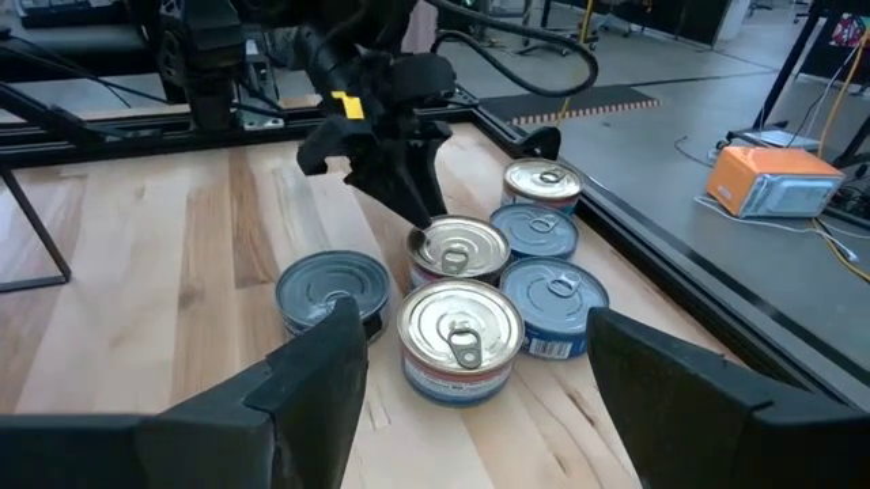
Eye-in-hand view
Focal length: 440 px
> Estimate how far the teal-and-pink labelled can at 541,182 sits to the left or right of the gripper tips.
9.6 cm right.
> I need to center on the blue-sided tin at 553,291. Shift left or right?
Right.
> Looking at this photo, what's the depth of the blue-sided tin at 553,291?
Approximately 34.7 cm.
> Forward distance along the gripper's pointing direction, fingertips to the silver-topped can at 460,250?
Approximately 24.5 cm.
> What distance along the pointing axis separates the jaws from the teal-and-pink labelled can at 541,182?
Approximately 36.9 cm.
